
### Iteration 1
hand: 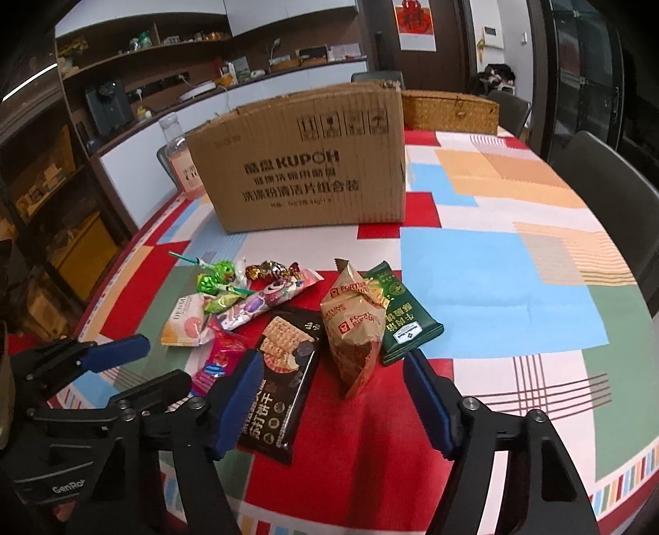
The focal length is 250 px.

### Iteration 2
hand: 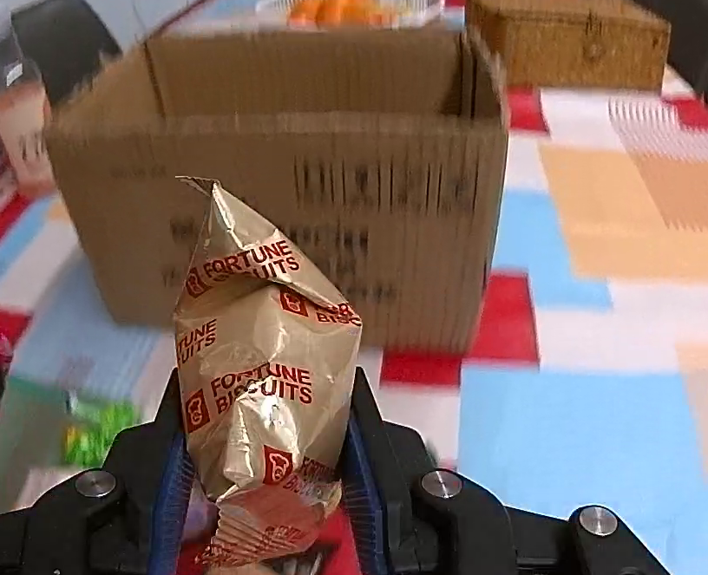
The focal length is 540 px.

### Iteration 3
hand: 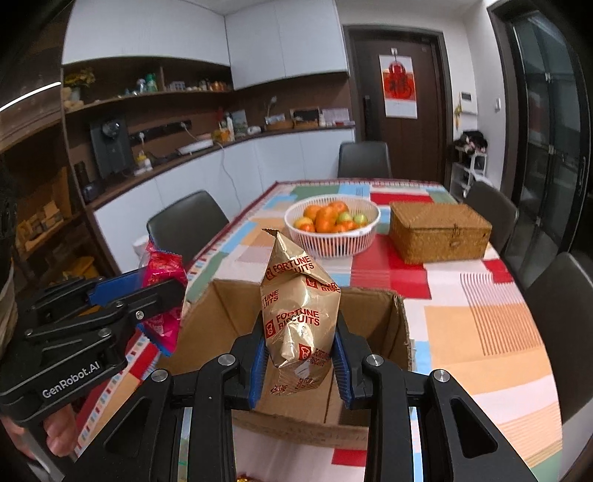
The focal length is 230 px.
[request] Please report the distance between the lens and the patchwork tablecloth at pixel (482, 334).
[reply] By my estimate, the patchwork tablecloth at pixel (482, 334) is 29.3cm from the camera.
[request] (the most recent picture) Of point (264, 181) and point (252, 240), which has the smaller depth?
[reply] In the depth comparison of point (264, 181) and point (252, 240), the closer one is point (252, 240).
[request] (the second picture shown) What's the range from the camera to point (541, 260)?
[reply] Point (541, 260) sits 37.3cm from the camera.
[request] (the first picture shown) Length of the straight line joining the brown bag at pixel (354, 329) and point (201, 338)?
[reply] The brown bag at pixel (354, 329) and point (201, 338) sit about 14.3cm from each other.
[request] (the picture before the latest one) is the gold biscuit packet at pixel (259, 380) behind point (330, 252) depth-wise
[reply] Nope.
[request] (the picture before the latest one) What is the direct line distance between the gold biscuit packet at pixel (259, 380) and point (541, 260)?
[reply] The straight-line distance between the gold biscuit packet at pixel (259, 380) and point (541, 260) is 32.1cm.
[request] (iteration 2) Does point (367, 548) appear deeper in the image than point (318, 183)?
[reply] Nope.
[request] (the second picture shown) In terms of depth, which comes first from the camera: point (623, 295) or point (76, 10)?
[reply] Looking at point (623, 295) and point (76, 10), what sits nearer the lens is point (623, 295).
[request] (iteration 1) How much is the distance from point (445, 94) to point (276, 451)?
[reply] A straight line from point (445, 94) to point (276, 451) would be 77.1cm long.
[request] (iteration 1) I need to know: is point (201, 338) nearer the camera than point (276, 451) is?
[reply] Nope.
